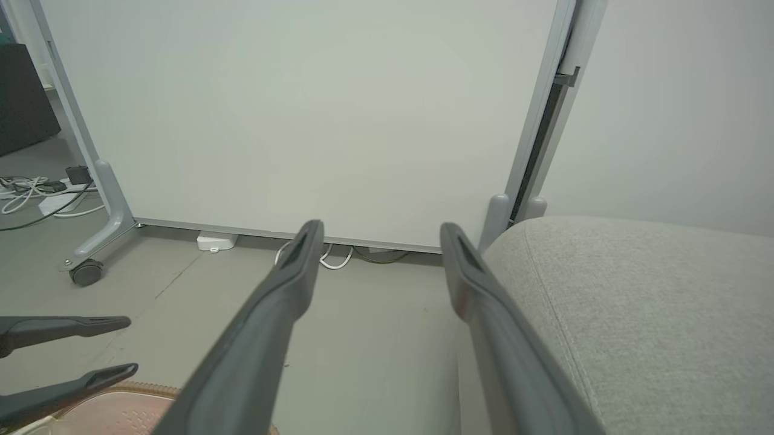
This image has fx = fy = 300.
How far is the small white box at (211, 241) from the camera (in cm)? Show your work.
Real size ≈ 10.0 cm
Opposite edges: (196, 240), (235, 244)
Size in pixels = √((235 - 196)² + (244 - 240)²) = 39 px
Depth = focal length · real size / size in pixels = 300 · 10.0 / 39 = 76.9 cm
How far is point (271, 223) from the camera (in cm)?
74.5
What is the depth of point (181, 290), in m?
0.676
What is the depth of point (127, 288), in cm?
67.1
